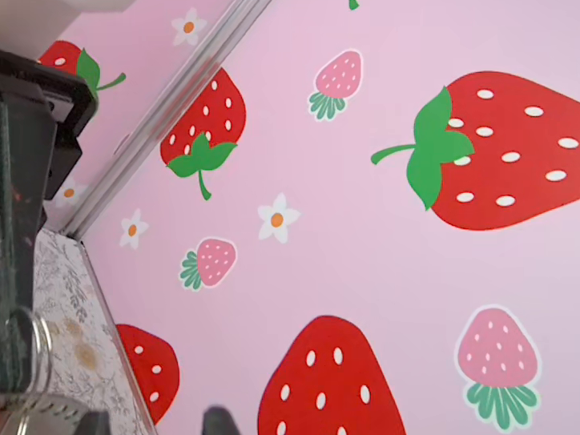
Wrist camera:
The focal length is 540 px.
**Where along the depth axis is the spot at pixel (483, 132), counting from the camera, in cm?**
64.3 cm.

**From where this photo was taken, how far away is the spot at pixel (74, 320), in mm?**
717 mm.

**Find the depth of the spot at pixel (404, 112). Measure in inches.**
27.3 in.

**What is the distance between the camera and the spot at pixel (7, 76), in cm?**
15.5 cm.

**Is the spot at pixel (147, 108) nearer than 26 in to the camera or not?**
No.

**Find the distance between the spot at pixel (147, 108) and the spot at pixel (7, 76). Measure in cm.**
73.9 cm.

